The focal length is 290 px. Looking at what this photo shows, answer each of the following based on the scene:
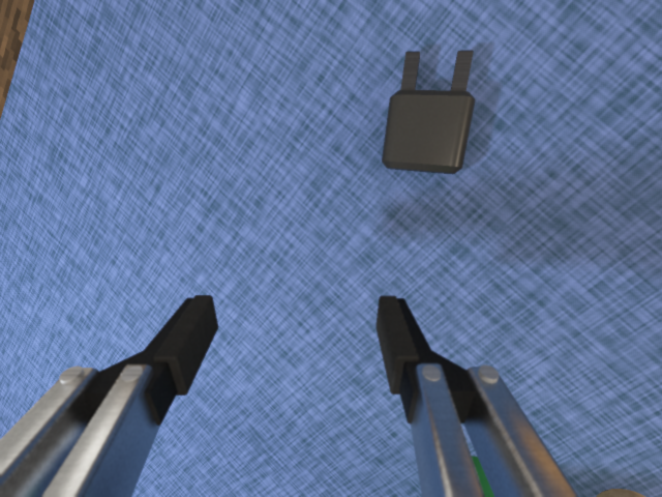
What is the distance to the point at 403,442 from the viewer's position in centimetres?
18.1

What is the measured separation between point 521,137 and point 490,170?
18mm

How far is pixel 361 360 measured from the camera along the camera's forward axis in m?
0.18

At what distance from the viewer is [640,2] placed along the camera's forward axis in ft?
0.38

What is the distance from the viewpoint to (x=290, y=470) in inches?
8.36

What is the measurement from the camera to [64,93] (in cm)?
20.7

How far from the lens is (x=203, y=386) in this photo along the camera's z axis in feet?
0.73

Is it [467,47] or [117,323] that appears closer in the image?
[467,47]

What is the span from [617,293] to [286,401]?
0.20 metres

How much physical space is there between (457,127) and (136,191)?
0.21 metres

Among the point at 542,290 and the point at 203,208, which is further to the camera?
the point at 203,208

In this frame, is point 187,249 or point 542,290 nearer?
point 542,290

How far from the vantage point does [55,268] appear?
0.804 ft

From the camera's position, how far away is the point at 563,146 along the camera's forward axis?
5.12 inches

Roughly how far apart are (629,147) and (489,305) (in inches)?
3.51

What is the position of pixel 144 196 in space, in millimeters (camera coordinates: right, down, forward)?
(-130, -36, 203)

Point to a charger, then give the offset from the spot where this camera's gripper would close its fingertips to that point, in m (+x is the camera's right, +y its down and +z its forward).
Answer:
[429, 121], offset (0.056, -0.080, 0.017)

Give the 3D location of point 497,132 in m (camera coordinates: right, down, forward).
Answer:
(0.077, -0.054, 0.136)
